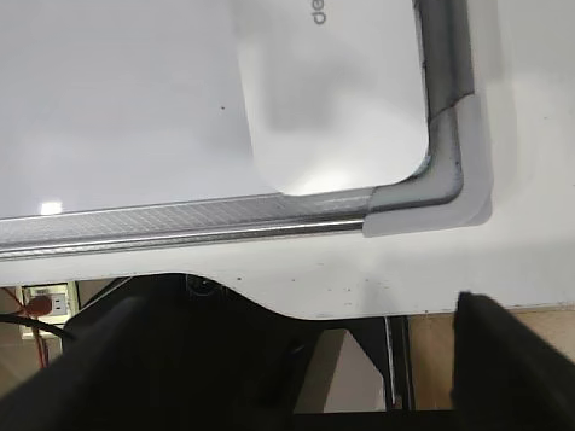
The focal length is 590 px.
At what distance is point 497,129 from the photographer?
0.228 m

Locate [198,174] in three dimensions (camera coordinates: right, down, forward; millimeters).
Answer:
(-36, -17, 244)

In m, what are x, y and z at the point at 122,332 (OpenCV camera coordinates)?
(-0.028, 0.020, 0.101)

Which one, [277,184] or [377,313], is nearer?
[277,184]

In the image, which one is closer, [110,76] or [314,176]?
[314,176]

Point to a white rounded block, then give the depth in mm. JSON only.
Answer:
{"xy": [329, 64], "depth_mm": 198}

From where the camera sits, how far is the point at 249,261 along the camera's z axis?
252 mm

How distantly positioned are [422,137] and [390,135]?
10 mm

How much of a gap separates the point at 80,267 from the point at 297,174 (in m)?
0.114

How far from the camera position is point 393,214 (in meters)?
0.221

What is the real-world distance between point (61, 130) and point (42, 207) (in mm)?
34

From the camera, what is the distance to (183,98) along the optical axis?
243mm

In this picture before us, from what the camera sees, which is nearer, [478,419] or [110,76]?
[478,419]

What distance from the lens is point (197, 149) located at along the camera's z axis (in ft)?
0.798

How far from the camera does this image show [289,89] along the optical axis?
20.3 cm

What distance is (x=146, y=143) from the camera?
0.813 ft

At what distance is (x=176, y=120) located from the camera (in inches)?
9.62

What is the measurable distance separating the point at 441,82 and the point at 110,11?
0.450 feet
